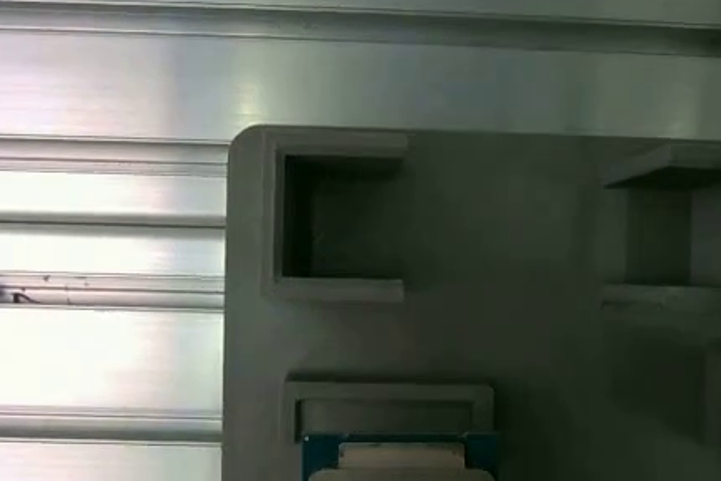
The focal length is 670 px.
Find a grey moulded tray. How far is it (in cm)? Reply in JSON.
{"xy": [700, 228], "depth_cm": 18.6}
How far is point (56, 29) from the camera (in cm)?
19.1
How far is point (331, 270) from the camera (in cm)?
18.9
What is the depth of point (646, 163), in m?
0.166
